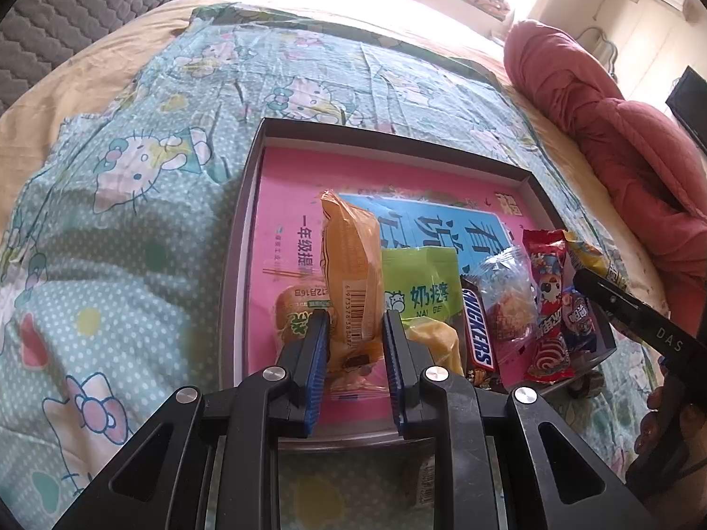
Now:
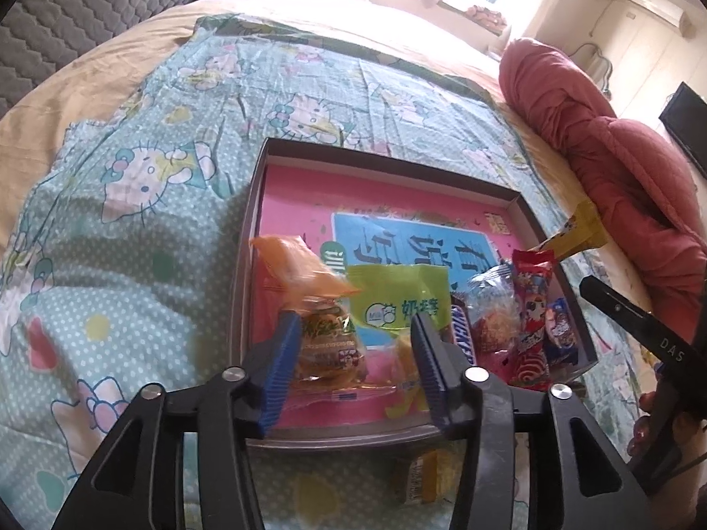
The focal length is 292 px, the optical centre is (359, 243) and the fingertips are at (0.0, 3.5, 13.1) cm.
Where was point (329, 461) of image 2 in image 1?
[334, 462]
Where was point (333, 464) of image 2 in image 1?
[338, 465]
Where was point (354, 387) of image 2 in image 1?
[358, 382]
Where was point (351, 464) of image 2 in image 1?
[357, 465]
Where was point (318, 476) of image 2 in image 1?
[321, 478]
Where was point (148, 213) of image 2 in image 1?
[140, 201]
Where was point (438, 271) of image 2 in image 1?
[447, 254]
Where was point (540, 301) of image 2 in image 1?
[555, 282]
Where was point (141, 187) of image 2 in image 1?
[134, 175]
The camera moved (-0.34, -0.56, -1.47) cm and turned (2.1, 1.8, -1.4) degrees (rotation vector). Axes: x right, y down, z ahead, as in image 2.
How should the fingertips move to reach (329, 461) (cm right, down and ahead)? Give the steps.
Match in image 1: (334, 462)
Lens distortion: too large to triangulate
Estimated depth ≈ 12.7 cm
Right of the camera ≈ -1.6 cm
Down from the camera ≈ 11.9 cm
Offset = (right, down, depth) - fingertips = (-1.6, 11.9, 12.7) - (0.0, 3.5, 13.1) = (-1.6, 8.4, -0.4) cm
If I closed now, would that point be between the fingertips? no
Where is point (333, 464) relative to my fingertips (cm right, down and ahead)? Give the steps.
Match in image 1: (338, 465)
Lens distortion: too large to triangulate
Estimated depth ≈ 12.7 cm
Right of the camera ≈ -1.4 cm
Down from the camera ≈ 12.2 cm
Offset = (right, down, depth) - fingertips = (-1.4, 12.2, 12.7) - (0.0, 3.5, 13.1) = (-1.4, 8.7, -0.4) cm
If I closed now, would that point be between the fingertips? no
